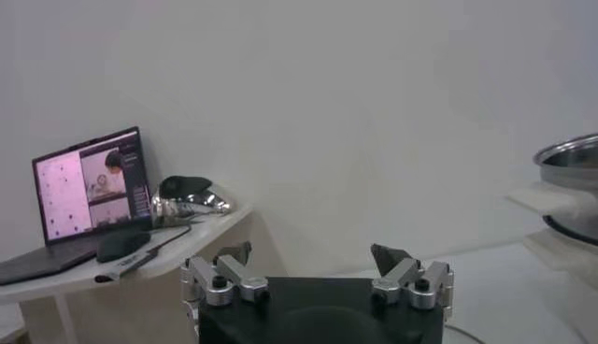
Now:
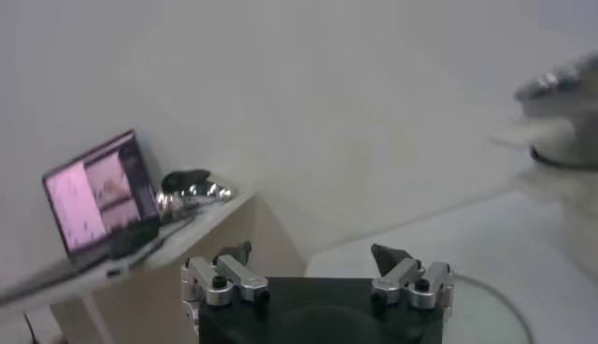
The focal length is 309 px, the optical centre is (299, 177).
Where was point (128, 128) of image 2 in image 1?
[131, 126]
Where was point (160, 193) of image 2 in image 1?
[156, 196]
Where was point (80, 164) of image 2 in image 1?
[77, 153]
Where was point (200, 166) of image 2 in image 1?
[201, 175]
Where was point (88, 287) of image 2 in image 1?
[70, 289]
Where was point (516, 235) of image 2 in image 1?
[513, 291]
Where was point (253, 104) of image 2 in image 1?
[264, 120]
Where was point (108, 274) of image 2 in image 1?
[96, 279]
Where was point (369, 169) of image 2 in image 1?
[371, 202]
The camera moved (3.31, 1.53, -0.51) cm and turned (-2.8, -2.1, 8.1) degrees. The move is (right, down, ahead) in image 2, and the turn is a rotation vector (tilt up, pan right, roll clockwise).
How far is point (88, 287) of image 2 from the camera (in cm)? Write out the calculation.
Same point in image 1: (70, 289)
Lens distortion: small
Without the rotation = (70, 289) rotated by (2.8, 2.1, -8.1) degrees = (107, 299)
Disparity in x = 107 - 88 = 19 px
Pixels from centre = 107 - 299 = -192 px
Depth = (focal length × move right - pixels from centre × move ahead) / disparity = (309 × 3.31 - (-192) × (-0.51)) / 19 = (1022.79 - 97.92) / 19 = 924.87 / 19 = 48.7 cm
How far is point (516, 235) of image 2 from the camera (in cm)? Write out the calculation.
Same point in image 1: (513, 291)
Lens distortion: small
Without the rotation = (513, 291) rotated by (2.8, 2.1, -8.1) degrees = (540, 245)
Disparity in x = 540 - 516 = 24 px
Pixels from centre = 540 - 299 = 241 px
Depth = (focal length × move right - pixels from centre × move ahead) / disparity = (309 × 3.31 - 241 × (-0.51)) / 24 = (1022.79 - (-122.91)) / 24 = 1145.7 / 24 = 47.7 cm
